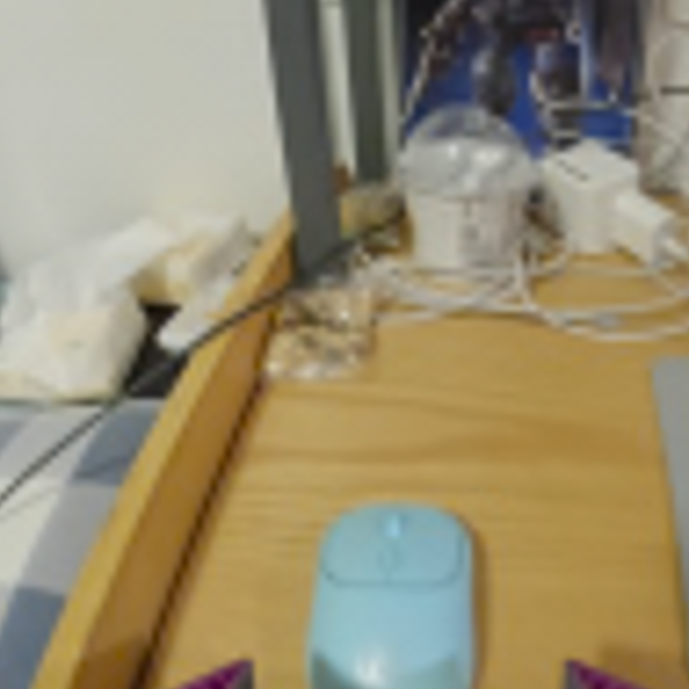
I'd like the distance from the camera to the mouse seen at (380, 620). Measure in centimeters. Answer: Approximately 22.1 centimeters
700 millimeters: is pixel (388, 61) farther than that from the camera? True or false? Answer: False
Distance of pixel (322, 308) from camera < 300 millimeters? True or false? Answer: False
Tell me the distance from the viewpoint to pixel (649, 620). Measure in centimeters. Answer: Approximately 23.1 centimeters
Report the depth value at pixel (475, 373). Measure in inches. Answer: Approximately 14.3 inches
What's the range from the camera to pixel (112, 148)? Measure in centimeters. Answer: Approximately 68.0 centimeters
